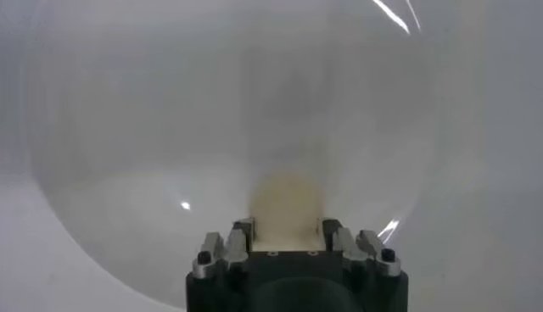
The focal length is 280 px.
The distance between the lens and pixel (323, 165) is 0.246 meters.
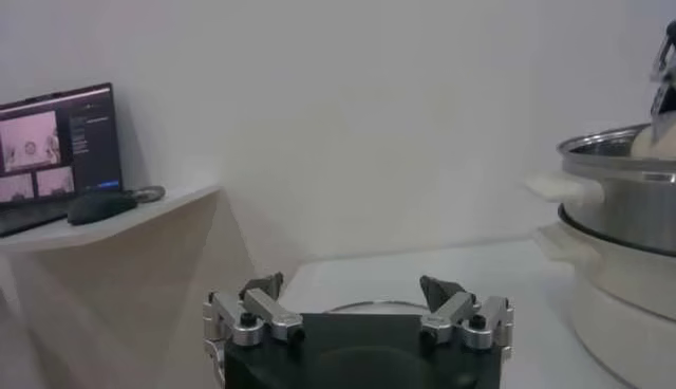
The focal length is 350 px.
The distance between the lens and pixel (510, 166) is 0.684 meters.
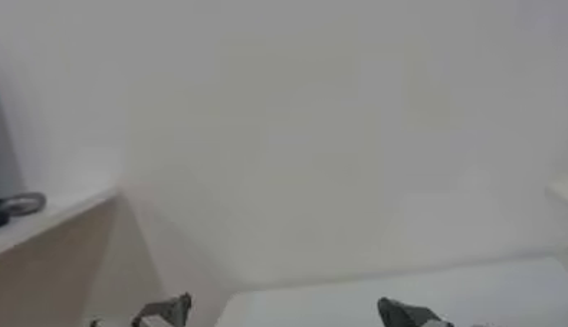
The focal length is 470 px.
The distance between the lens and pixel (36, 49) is 0.776 meters.
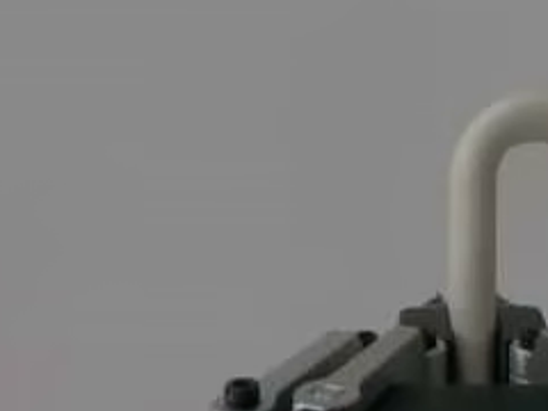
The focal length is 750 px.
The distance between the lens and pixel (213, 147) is 0.541 meters.
